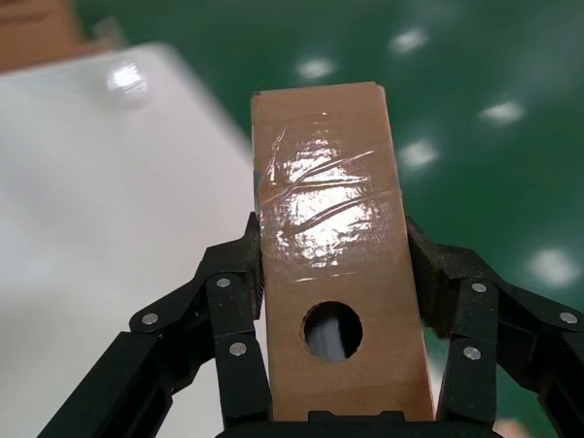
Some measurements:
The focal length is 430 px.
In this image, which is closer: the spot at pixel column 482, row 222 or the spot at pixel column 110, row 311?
The spot at pixel column 110, row 311.

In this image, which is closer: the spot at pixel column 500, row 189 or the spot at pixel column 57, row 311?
The spot at pixel column 57, row 311.

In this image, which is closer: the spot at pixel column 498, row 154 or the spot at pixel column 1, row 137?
The spot at pixel column 1, row 137.

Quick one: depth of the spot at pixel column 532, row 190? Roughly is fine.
Roughly 86 cm.

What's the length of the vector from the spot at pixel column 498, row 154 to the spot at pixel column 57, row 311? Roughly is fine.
Roughly 90 cm.

